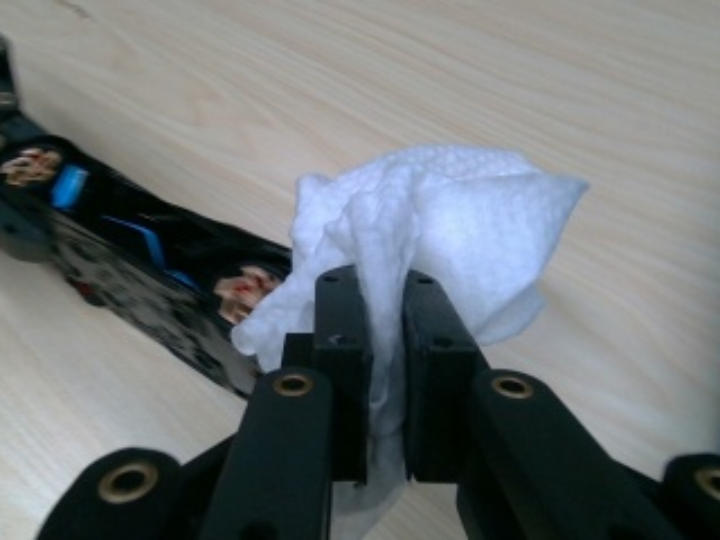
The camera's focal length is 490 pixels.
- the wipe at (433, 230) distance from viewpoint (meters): 0.106
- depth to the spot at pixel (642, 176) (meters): 0.235
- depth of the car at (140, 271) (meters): 0.133
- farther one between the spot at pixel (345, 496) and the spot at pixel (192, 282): spot at pixel (192, 282)
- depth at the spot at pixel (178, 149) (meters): 0.244
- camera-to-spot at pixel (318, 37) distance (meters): 0.301
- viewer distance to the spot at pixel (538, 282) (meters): 0.201
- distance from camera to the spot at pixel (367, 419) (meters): 0.074
